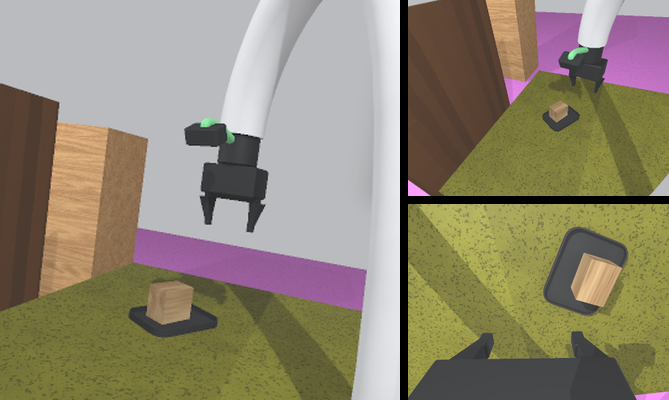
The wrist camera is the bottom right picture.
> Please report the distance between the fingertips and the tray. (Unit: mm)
174
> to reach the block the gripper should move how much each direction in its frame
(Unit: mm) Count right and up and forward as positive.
[79, 12, 110]
